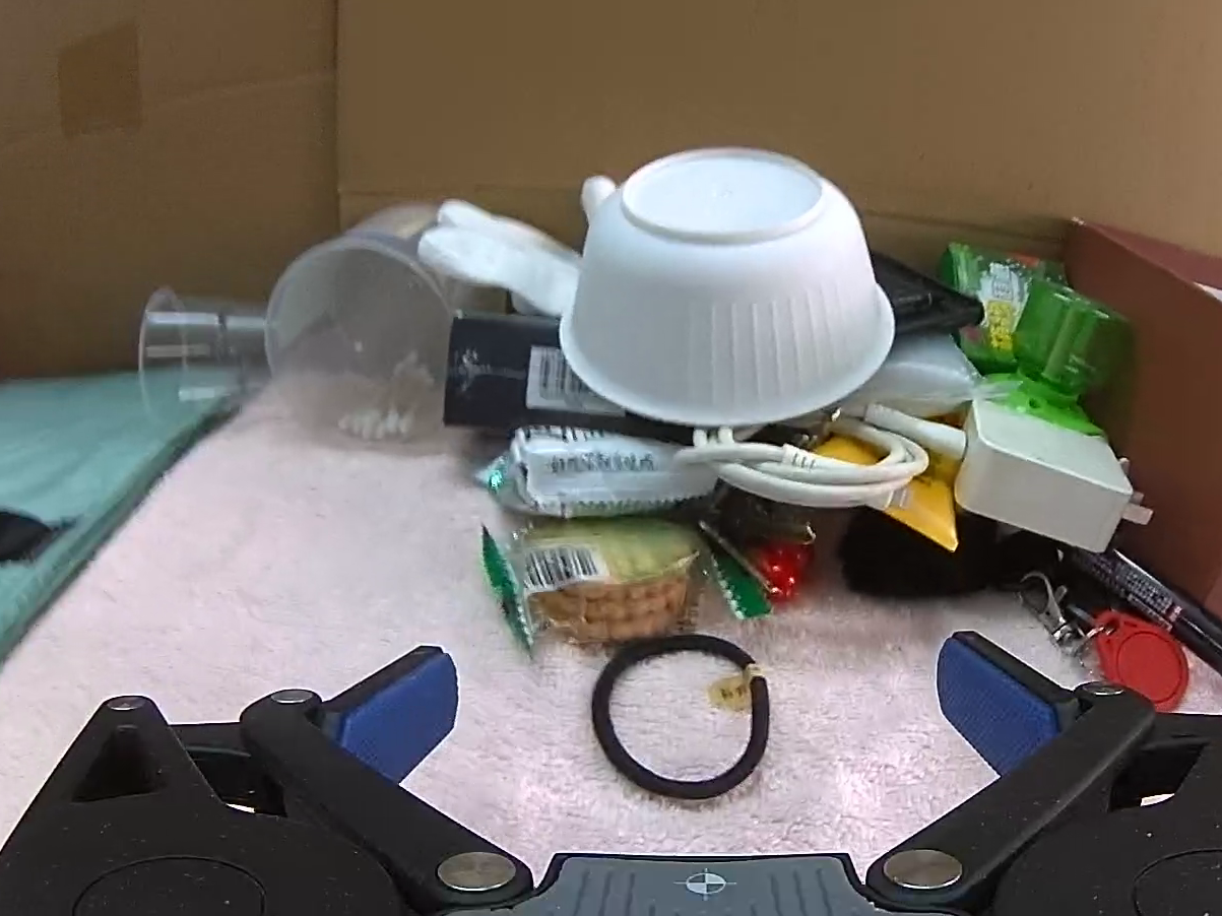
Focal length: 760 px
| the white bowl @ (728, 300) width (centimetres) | 9.5 |
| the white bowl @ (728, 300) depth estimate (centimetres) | 21.0 |
